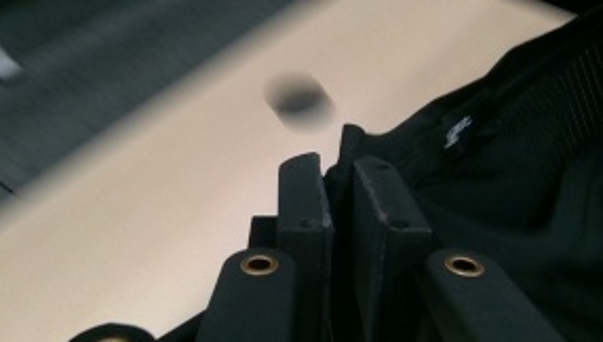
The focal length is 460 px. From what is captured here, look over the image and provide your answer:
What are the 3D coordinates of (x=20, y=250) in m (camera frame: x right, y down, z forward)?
(-0.195, 0.055, 0.313)

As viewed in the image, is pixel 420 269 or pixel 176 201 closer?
pixel 420 269

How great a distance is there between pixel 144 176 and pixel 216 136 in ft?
0.21

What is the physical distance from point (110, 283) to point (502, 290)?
0.923 feet

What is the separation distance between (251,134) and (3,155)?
112.2cm

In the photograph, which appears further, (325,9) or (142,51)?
(142,51)

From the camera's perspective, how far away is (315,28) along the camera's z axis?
437 mm

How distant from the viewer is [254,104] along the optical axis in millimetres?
382

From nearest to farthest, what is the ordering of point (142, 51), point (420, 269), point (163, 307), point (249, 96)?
point (420, 269) < point (163, 307) < point (249, 96) < point (142, 51)

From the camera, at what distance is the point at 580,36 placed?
0.582ft

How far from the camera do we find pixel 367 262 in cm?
8.5

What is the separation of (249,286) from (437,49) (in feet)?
1.28

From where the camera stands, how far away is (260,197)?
329 mm

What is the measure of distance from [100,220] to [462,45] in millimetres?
340

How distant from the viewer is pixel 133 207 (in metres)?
0.33

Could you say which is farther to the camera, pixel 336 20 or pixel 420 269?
pixel 336 20

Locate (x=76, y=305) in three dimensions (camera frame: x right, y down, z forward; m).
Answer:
(-0.142, 0.085, 0.288)

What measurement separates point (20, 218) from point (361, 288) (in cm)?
32.2

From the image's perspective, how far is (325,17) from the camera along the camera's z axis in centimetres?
44.6

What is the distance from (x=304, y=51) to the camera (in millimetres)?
417

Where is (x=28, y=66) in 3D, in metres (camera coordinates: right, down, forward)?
(-0.847, -0.324, 1.389)

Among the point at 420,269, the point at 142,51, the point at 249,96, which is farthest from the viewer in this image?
the point at 142,51

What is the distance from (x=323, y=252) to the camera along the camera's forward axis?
8.3 cm
